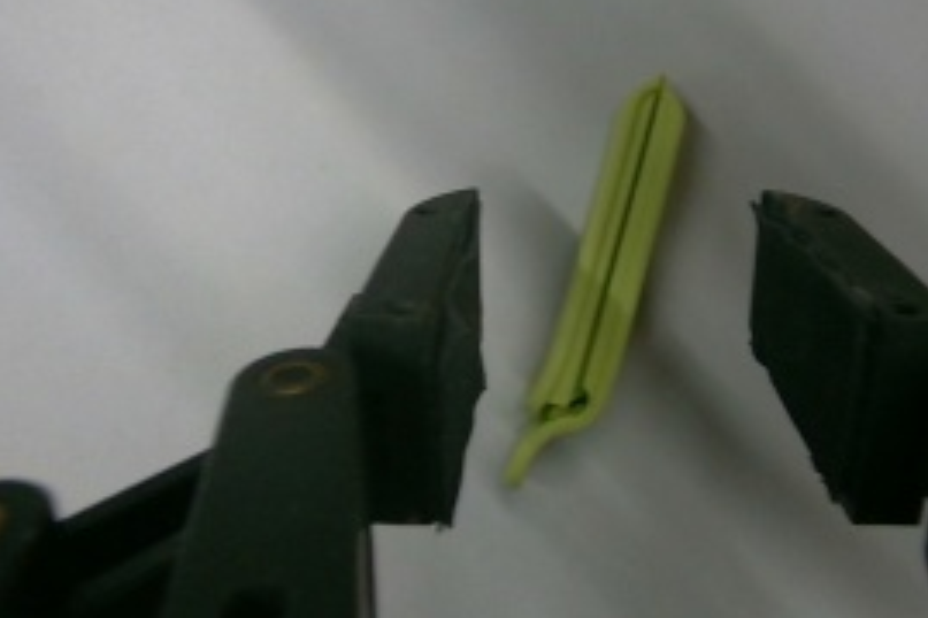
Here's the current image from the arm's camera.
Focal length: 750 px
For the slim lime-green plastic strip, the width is 1 centimetre.
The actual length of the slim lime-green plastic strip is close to 6 centimetres.
